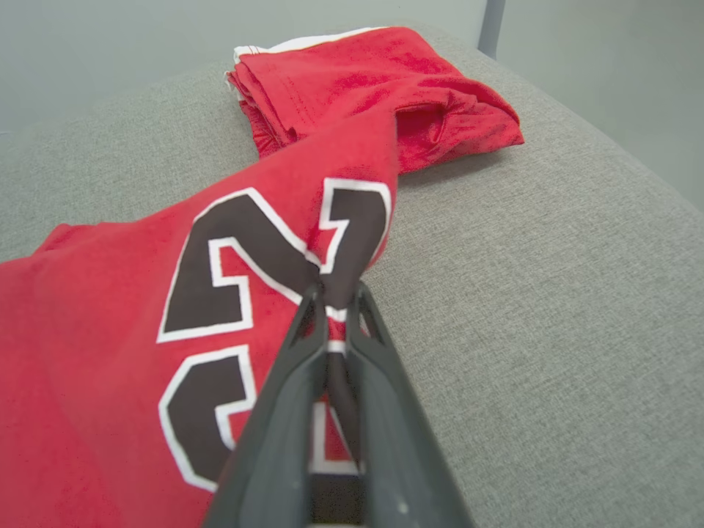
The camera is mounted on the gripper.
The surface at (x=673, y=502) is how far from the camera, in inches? around 5.3 inches
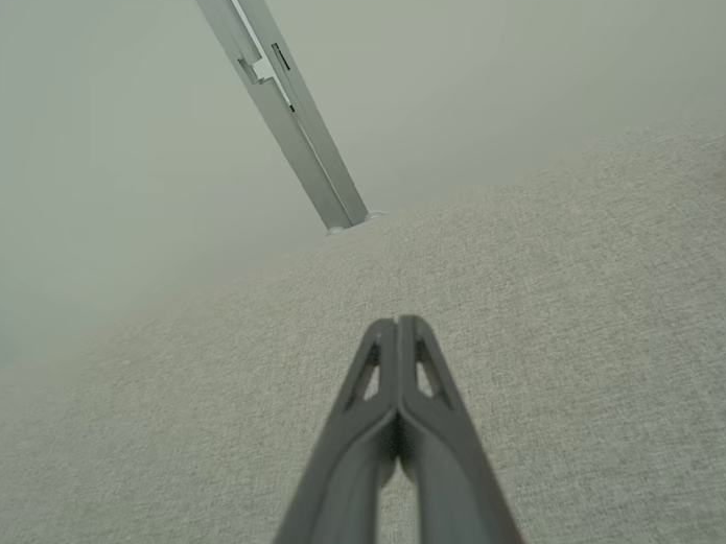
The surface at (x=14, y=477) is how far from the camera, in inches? around 14.0 inches
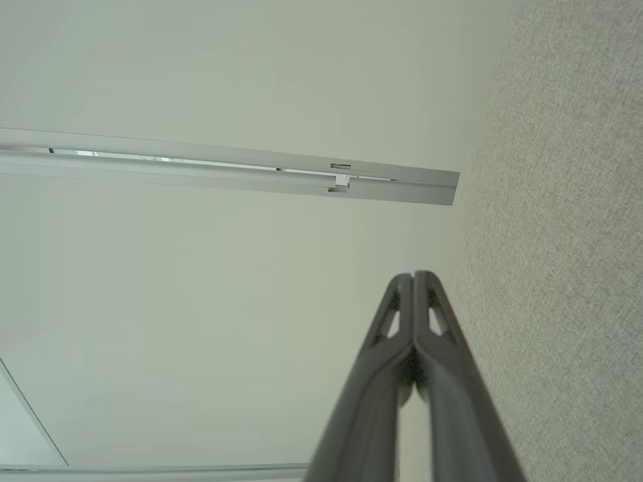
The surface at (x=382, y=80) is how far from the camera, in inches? around 26.0 inches
